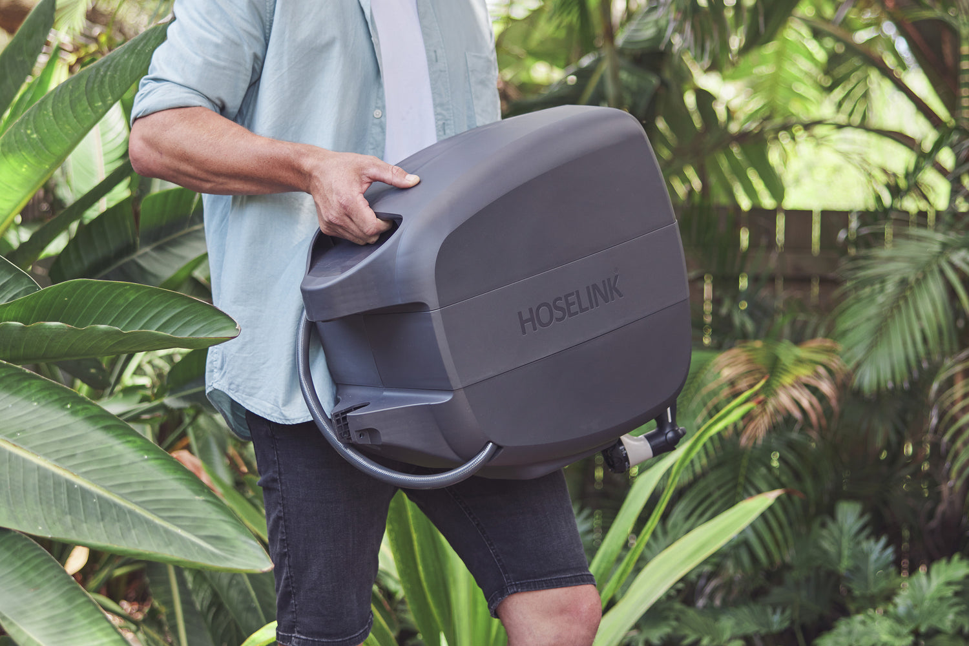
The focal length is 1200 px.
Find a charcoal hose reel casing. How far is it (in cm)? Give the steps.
Pixel: (511, 300)
Endpoints: (325, 431), (665, 193)
Apparent size = √((665 − 325)² + (431 − 193)²) = 415 px
Physical size ≈ 44.7 cm
Depth = focal length × physical size ÷ apparent size = 1200 × 44.7 ÷ 415 = 129.3 cm
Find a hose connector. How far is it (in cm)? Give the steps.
Pixel: (645, 444)
Endpoints: (606, 465), (679, 426)
Apparent size = √((679 − 606)² + (465 − 426)²) = 83 px
Physical size ≈ 10.2 cm
Depth = focal length × physical size ÷ apparent size = 1200 × 10.2 ÷ 83 = 147.5 cm
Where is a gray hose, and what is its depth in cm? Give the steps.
Pixel: (360, 457)
Endpoints: (296, 362), (449, 484)
Apparent size = √((449 − 296)² + (484 − 362)²) = 196 px
Physical size ≈ 21.2 cm
Depth = focal length × physical size ÷ apparent size = 1200 × 21.2 ÷ 196 = 129.8 cm
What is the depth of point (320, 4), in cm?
134.7
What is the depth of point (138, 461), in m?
1.441
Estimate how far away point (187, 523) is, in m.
1.392
